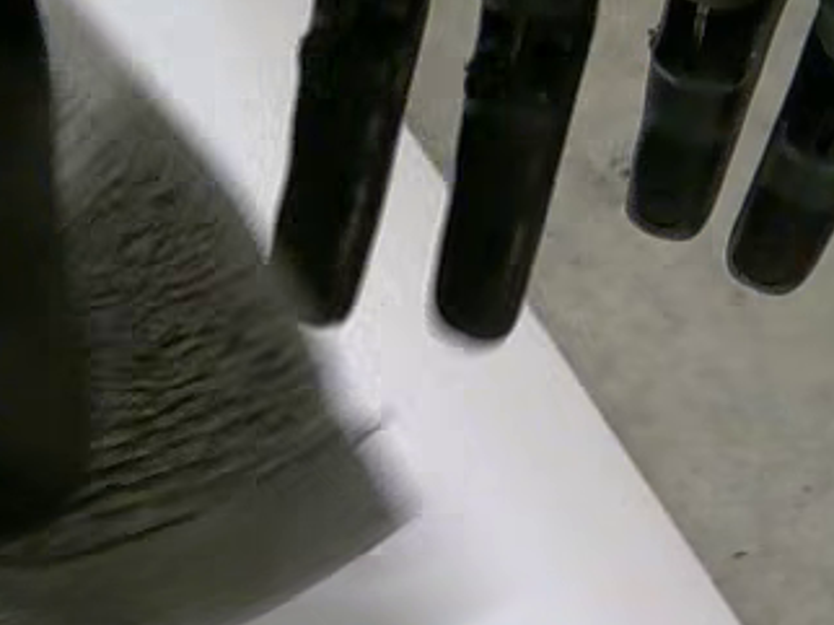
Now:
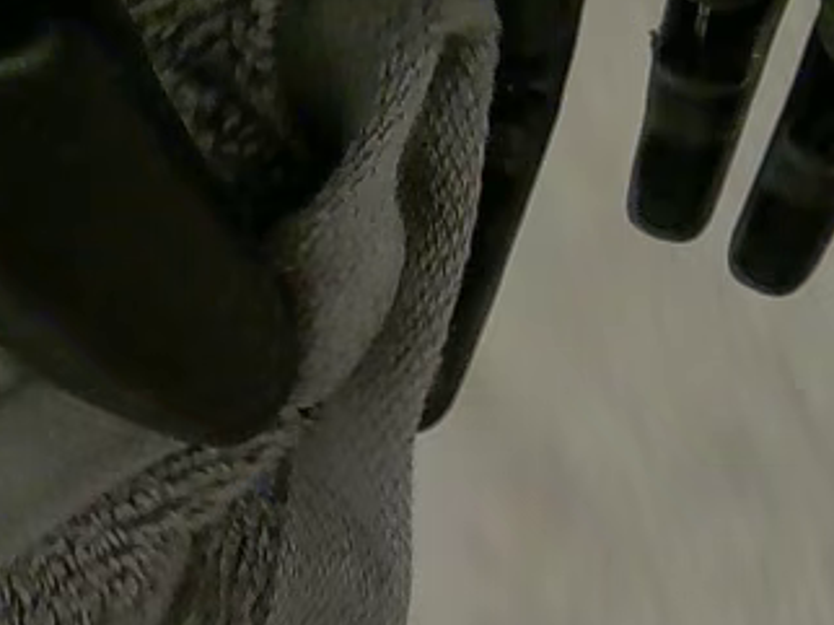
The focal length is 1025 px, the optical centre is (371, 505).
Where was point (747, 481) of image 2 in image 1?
out of view
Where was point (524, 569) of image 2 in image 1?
out of view
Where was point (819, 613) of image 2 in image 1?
out of view
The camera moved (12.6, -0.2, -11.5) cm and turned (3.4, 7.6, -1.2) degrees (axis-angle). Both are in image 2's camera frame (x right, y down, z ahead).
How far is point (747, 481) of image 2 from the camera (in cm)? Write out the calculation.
In image 1: out of view, so can't triangulate
Estimated depth ~ 55.2 cm
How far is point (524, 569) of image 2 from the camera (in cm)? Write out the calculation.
In image 1: out of view, so can't triangulate
Estimated depth ~ 59.6 cm
